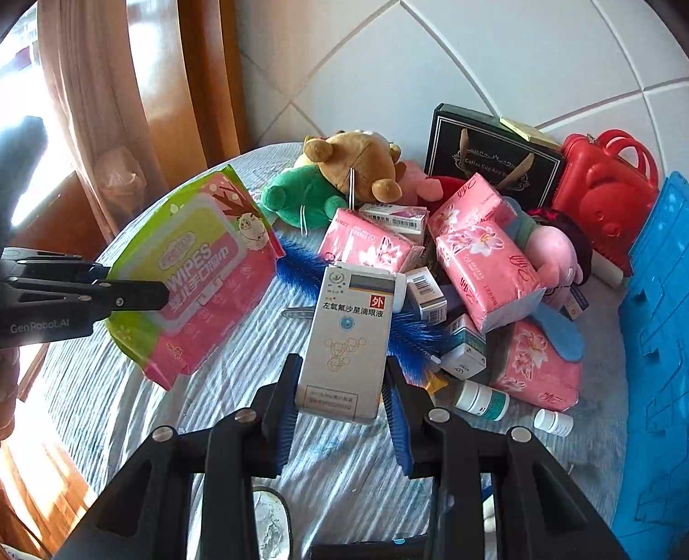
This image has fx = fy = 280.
Camera-to-medicine box near 347,343 range? Report lengths in inches. Number only.
Answer:
4.1
Tell me how far into the scene the point at 227,291 sits, measured from the camera. Report lengths in inches. Number only.
Answer:
7.6
Tell me how far into the scene the point at 226,264 sits, measured from the camera. Report lengths in inches. Number only.
Answer:
7.6
How much more depth does the point at 279,54 have than the point at 366,172? Report lengths in inches. Number only.
Answer:
8.3
From this vantage point, how far off is the point at 260,292? Report lengths in inches. Number only.
Answer:
8.4
Which one is farther, camera-wise: the point at 320,125 or the point at 225,374?
Answer:
point at 320,125
What's the as-the-crow-flies distance from the point at 260,292 to the medicine box near 347,343? Report lengths in inches. Number only.
Answer:
5.1
